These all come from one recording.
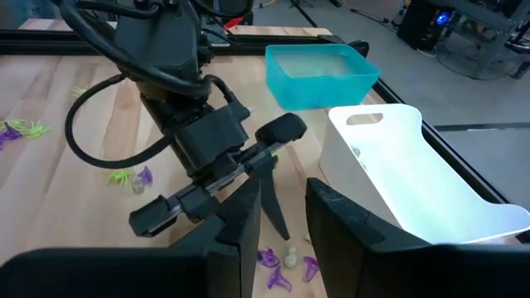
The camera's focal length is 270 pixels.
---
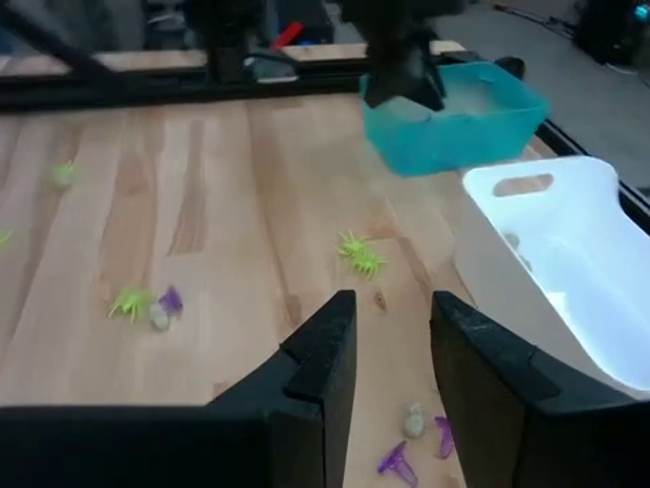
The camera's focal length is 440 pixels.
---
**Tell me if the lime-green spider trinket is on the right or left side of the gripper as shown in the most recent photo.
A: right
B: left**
B

